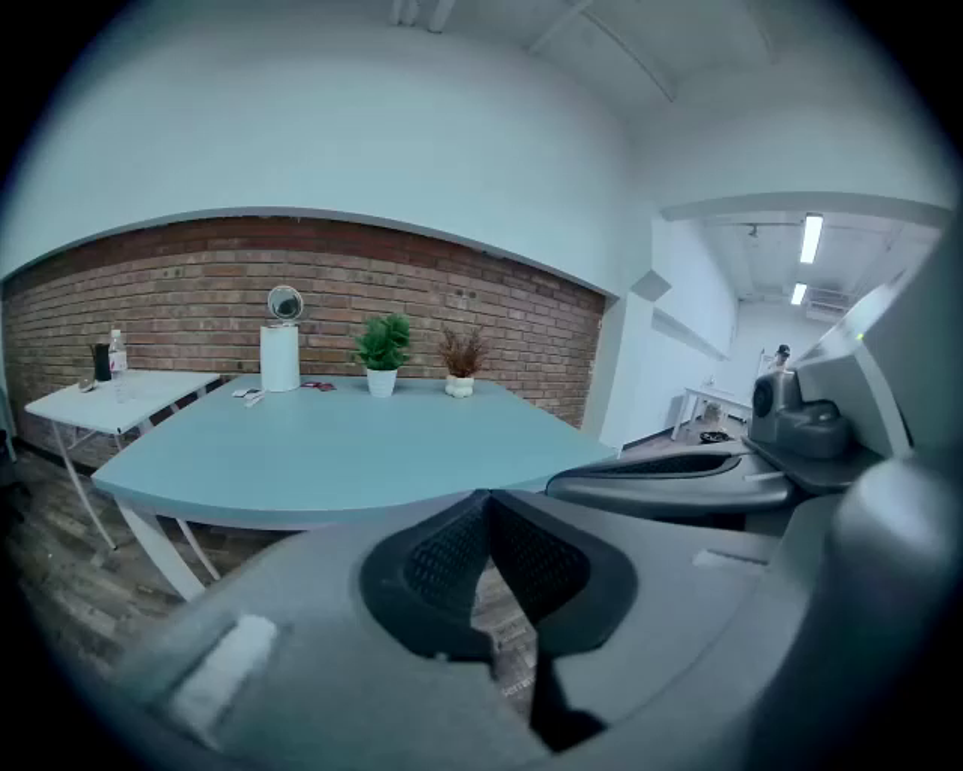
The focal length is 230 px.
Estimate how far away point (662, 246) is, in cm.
117.3
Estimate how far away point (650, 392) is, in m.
2.108
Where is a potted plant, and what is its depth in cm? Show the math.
Location: (379, 347)
Edges: (355, 355), (407, 355)
Size in pixels = 407 − 355 = 52 px
Actual size ≈ 16.4 cm
Distance from the camera = focal length × actual size / size in pixels = 230 × 16.4 / 52 = 72.5 cm
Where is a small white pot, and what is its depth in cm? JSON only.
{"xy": [379, 381], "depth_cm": 69.9}
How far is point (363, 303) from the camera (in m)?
0.866
